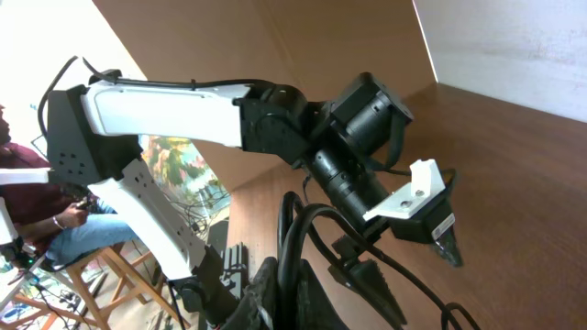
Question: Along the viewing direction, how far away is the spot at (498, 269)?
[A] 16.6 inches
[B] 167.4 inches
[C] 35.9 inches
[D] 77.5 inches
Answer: A

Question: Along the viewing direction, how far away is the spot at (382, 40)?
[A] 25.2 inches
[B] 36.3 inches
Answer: B

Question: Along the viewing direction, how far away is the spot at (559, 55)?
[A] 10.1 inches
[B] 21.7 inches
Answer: B

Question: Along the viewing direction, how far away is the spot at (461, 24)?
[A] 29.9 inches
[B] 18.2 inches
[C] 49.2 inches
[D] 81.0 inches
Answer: A

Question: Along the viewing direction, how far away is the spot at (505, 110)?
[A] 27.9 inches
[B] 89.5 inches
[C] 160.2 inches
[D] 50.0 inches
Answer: A

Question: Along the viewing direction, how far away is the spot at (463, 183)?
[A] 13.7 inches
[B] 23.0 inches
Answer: B

